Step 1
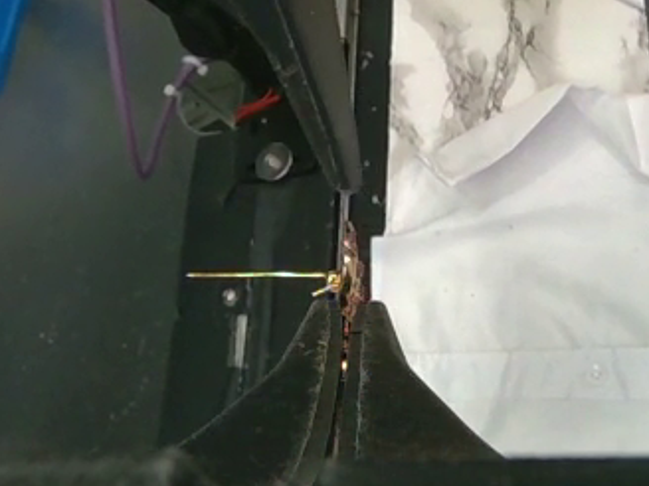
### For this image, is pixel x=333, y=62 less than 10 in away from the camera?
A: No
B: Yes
B: Yes

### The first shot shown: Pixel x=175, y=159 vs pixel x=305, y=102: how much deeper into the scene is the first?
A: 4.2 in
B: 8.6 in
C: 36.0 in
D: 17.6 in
D: 17.6 in

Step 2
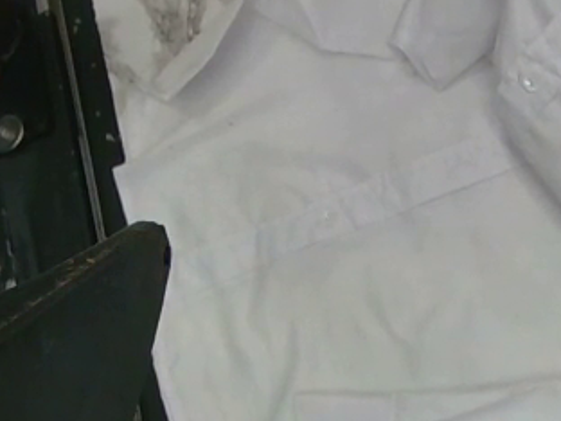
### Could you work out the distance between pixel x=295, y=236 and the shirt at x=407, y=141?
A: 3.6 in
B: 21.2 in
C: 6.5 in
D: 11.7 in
A: 3.6 in

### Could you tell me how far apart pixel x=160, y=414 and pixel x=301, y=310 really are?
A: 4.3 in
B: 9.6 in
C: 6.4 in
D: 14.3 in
A: 4.3 in

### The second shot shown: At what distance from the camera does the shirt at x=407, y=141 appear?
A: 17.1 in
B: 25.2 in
A: 17.1 in

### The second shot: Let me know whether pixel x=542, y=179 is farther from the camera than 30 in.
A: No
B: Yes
A: No

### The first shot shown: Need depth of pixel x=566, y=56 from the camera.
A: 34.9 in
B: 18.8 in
B: 18.8 in

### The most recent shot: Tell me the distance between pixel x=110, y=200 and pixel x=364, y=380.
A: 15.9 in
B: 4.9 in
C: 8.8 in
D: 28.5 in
C: 8.8 in

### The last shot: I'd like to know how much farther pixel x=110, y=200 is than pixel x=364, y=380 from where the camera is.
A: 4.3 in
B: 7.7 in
A: 4.3 in

